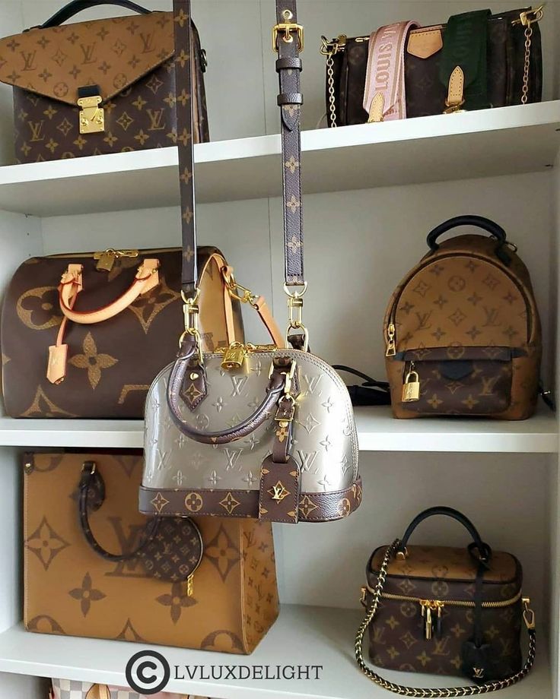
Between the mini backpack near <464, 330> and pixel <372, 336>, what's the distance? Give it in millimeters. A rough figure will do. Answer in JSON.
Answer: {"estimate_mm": 231}
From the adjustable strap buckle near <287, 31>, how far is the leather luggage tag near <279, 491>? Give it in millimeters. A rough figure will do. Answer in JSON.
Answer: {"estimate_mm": 502}
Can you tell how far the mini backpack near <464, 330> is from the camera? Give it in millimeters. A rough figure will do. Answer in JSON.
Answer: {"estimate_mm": 1197}
